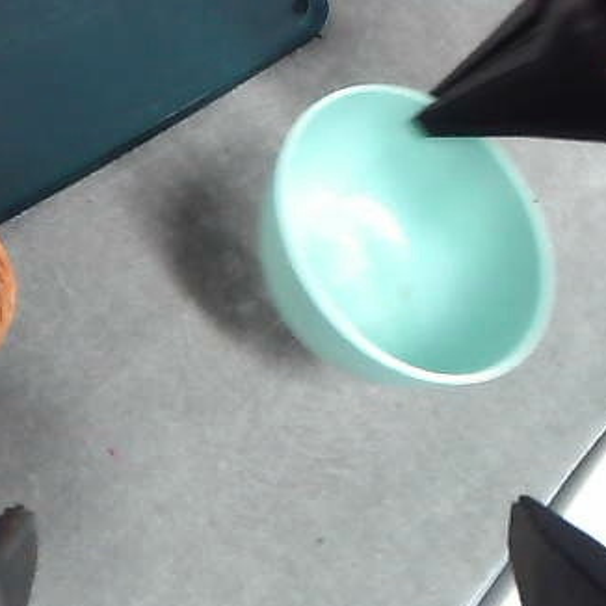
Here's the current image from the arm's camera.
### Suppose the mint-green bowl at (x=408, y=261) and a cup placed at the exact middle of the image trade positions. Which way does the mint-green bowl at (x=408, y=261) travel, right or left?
left

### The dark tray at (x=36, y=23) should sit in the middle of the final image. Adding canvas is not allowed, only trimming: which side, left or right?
right

